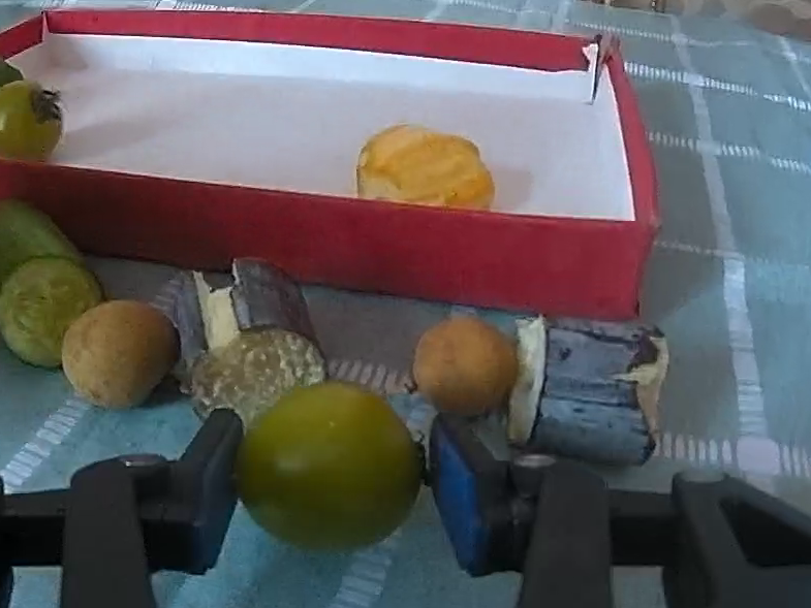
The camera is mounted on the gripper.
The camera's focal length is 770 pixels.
Question: To place the green tomato seen at <23, 123> at the green fruit seen at <326, 468>, would a person move it down or up in the picture?
Answer: Down

Question: Toward which side of the frame must the green tomato seen at <23, 123> be moved to get to the green fruit seen at <326, 468>? Say left or right.
Answer: Right

Question: Would a person carrying the green fruit seen at <326, 468> over to the red box seen at <522, 90> have to move it toward the right or the left side of the photo?
Answer: Right

Question: quick one: in the image, would the red box seen at <522, 90> go down or up to get to the green fruit seen at <326, 468>?
Answer: Down

